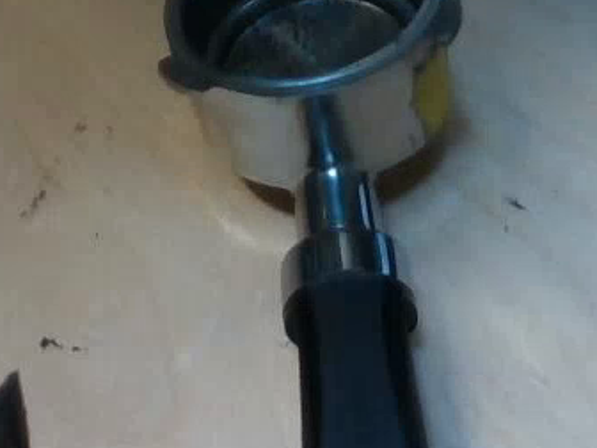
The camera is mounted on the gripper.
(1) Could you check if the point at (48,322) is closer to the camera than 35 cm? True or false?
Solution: True.
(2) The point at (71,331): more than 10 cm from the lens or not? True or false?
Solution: True.
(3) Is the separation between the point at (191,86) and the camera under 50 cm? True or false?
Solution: True.
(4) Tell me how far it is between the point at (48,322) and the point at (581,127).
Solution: The vector from the point at (48,322) to the point at (581,127) has a length of 12.9 cm.
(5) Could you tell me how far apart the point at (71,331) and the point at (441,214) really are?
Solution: Between the point at (71,331) and the point at (441,214), the distance is 8.5 cm.
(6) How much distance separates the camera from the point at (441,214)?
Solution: The point at (441,214) has a depth from the camera of 24.2 cm.
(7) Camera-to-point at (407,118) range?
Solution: Measured from the camera, the point at (407,118) is 22.1 cm away.
